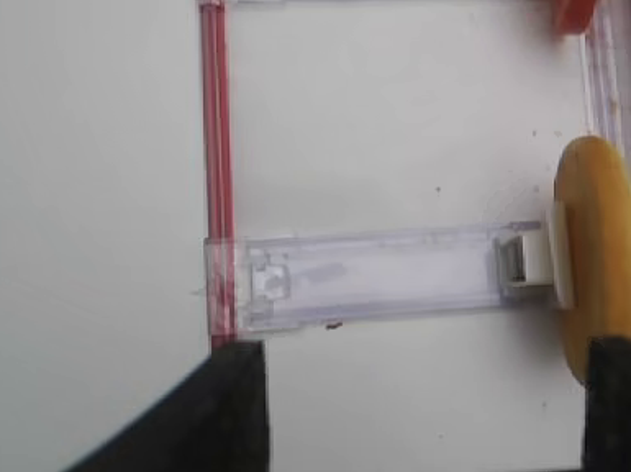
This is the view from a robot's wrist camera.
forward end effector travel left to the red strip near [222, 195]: 21.1 centimeters.
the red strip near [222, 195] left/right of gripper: Left.
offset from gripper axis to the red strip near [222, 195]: Left by 8.2 centimeters / down by 4.5 centimeters.
